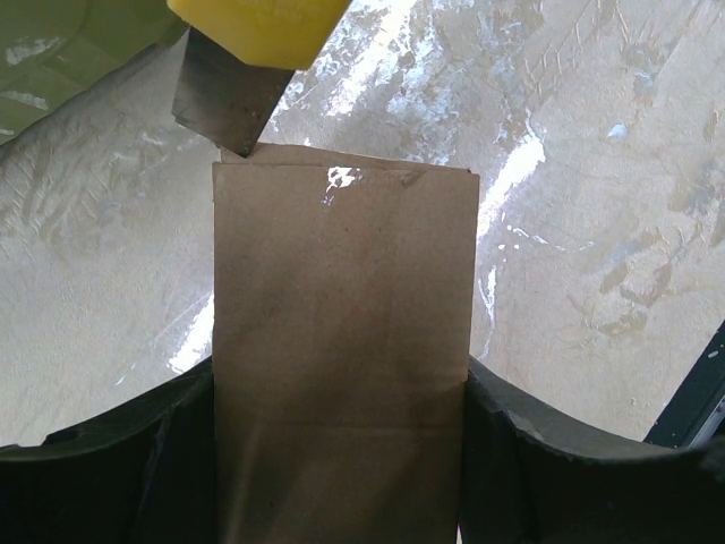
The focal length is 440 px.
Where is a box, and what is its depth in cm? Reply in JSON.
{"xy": [341, 341], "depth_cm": 10.3}
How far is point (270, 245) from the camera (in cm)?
10.0
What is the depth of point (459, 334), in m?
0.104
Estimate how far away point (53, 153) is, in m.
0.197
